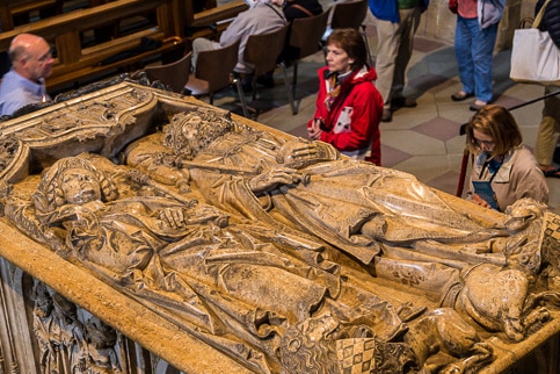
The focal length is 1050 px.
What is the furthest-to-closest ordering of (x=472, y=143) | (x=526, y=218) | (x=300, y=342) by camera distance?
(x=472, y=143) → (x=526, y=218) → (x=300, y=342)

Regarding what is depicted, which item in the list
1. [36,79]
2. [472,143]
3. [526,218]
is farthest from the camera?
[36,79]

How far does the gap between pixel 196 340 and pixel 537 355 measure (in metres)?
1.14

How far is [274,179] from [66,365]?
113cm

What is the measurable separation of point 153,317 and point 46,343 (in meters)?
0.94

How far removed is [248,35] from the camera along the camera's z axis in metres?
7.39

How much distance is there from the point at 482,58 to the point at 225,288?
14.5 feet

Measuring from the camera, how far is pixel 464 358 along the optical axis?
3.10 metres

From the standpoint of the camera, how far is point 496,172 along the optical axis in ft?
14.3

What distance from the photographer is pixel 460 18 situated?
7421 mm

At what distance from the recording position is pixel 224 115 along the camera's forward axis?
15.2ft

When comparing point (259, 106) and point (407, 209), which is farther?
point (259, 106)

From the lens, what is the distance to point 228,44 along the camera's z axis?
722 cm

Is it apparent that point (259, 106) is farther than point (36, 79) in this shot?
Yes

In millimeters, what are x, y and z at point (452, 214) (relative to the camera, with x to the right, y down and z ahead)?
(599, 95, 3643)

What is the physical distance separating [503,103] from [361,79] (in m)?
2.86

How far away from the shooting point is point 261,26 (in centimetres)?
738

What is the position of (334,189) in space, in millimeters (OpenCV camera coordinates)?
(202, 11, 3893)

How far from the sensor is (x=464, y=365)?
3047 mm

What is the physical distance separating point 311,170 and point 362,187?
0.28 metres

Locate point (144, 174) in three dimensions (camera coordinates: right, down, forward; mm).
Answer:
(-565, -51, 4347)

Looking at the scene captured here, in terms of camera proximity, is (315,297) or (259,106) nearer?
(315,297)

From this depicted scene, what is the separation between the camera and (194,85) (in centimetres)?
722
